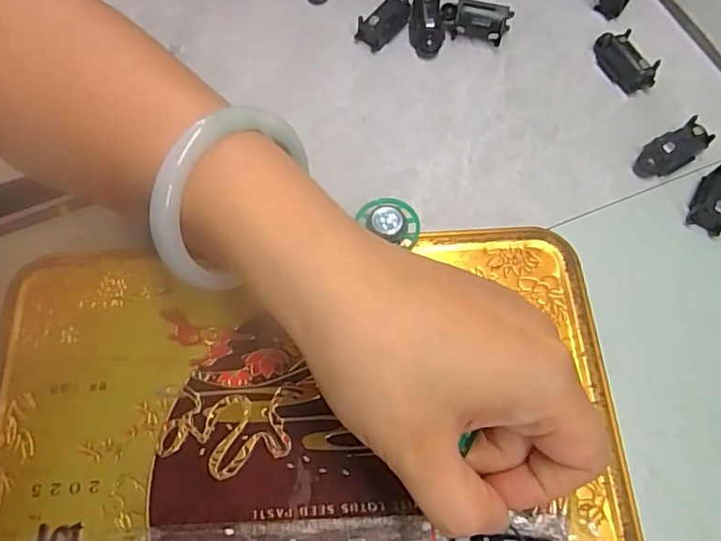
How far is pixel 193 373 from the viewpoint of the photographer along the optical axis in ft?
0.70

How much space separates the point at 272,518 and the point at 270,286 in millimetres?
90

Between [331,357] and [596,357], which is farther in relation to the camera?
[596,357]

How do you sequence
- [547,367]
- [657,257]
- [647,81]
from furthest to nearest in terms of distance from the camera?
[647,81] → [657,257] → [547,367]

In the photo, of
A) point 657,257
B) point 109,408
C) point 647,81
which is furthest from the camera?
point 647,81

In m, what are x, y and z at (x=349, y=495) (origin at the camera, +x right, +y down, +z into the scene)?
(-0.004, 0.081, 0.196)

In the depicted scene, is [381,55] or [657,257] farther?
[381,55]

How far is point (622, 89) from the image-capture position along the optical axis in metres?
0.28

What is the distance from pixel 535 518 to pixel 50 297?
0.21 metres

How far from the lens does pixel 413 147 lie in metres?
0.27

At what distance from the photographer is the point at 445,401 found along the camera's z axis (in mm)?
148

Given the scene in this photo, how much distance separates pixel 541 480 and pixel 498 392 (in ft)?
0.14

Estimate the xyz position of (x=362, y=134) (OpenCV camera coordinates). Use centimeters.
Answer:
(0.1, -6.7, 27.0)

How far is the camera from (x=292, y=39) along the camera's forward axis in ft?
0.96

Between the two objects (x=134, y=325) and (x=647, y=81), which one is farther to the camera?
(x=647, y=81)

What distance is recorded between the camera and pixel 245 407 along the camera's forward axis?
0.680ft

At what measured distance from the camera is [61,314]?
22.3 cm

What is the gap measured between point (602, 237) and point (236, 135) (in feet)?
0.55

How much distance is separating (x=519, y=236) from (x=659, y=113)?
109 mm

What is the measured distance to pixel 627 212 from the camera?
0.25 meters

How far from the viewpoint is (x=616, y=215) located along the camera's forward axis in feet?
0.83

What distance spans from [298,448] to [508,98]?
197mm

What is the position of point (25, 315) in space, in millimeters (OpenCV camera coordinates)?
(-135, 18, 222)
